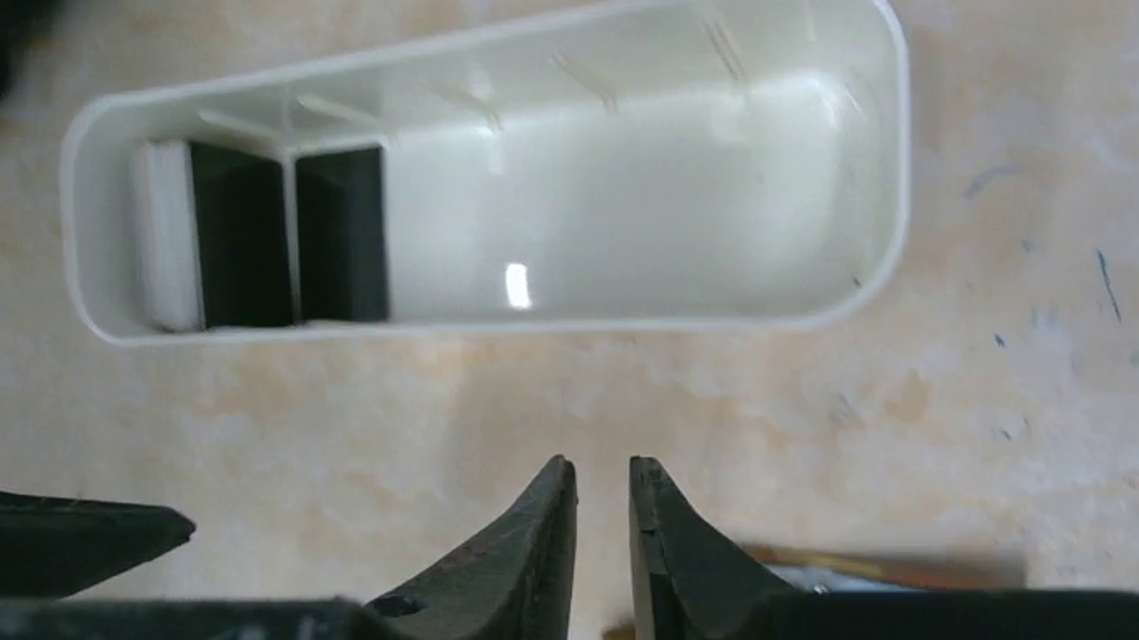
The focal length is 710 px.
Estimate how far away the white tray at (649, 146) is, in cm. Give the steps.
Actual size ~ 33.5 cm
Edges: (63, 176), (907, 145)
Size in pixels = sqrt((907 - 63)**2 + (176 - 145)**2) = 845 px
Distance from the camera = focal length * actual size / size in pixels = 710 * 33.5 / 845 = 28.1 cm
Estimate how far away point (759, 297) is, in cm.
28.3
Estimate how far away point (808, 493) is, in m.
0.28
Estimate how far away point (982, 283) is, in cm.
25.7
